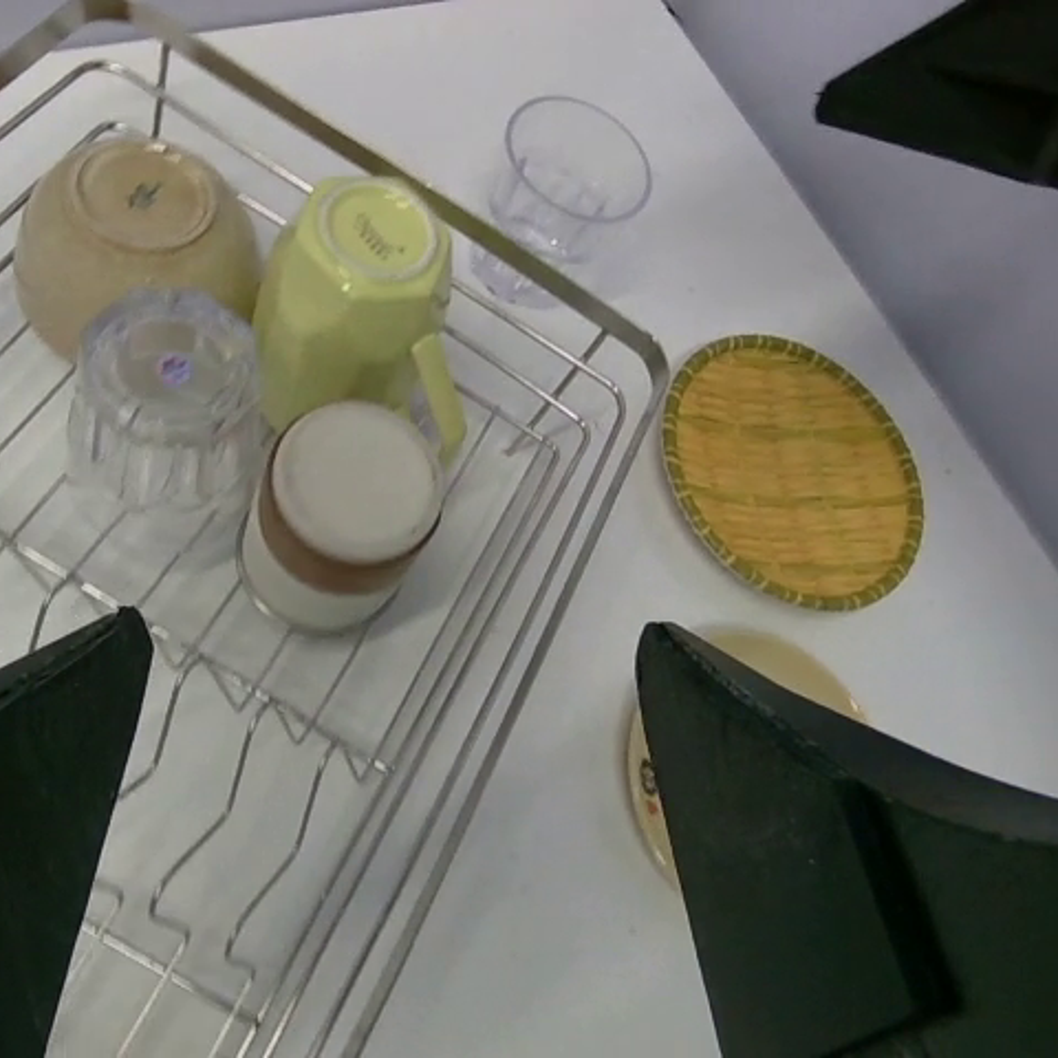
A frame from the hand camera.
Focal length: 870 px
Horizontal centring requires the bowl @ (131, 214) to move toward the right.
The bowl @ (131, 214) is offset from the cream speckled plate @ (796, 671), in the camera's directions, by 32.7cm to the left, 20.9cm up and 10.7cm back.
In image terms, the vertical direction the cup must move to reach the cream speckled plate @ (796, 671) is down.
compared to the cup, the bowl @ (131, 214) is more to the left in this shot.
